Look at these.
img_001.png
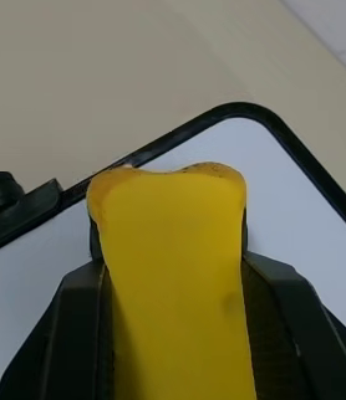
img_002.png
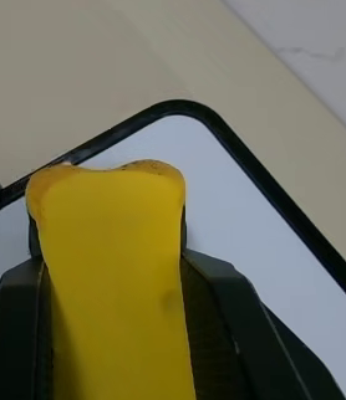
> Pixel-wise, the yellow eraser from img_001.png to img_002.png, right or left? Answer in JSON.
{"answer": "left"}
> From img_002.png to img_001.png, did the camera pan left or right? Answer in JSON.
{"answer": "left"}
